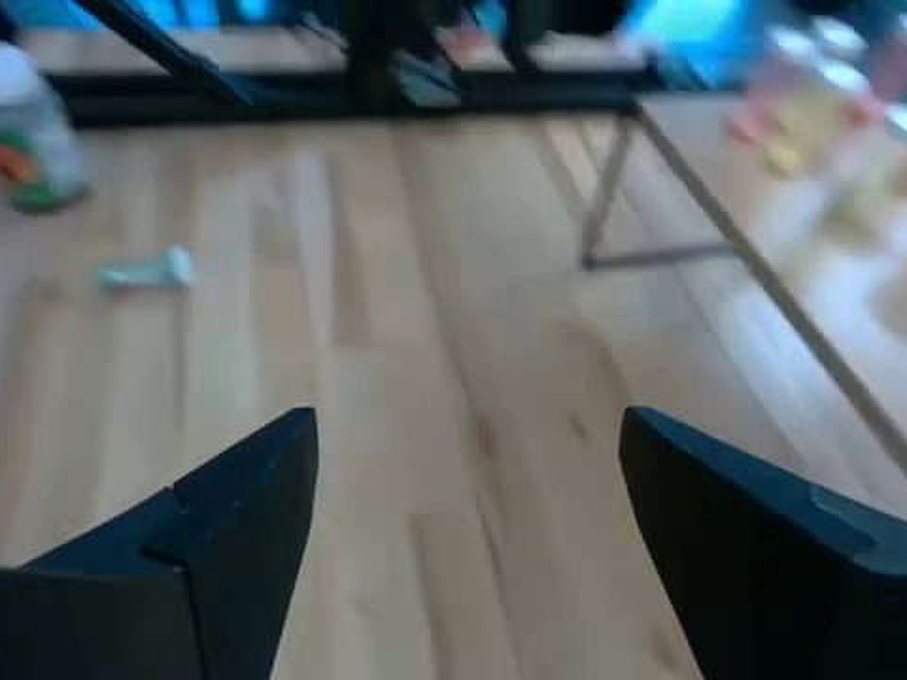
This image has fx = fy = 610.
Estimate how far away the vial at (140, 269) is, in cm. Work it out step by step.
Physical size ≈ 6.9 cm
Edges: (100, 273), (192, 266)
Size in pixels = √((192 - 100)² + (273 - 266)²) = 92 px
Distance = focal length × physical size / size in pixels = 610 × 6.9 / 92 = 45.8 cm
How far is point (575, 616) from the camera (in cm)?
34.2
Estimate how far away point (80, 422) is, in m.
0.38
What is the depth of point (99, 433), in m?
0.38
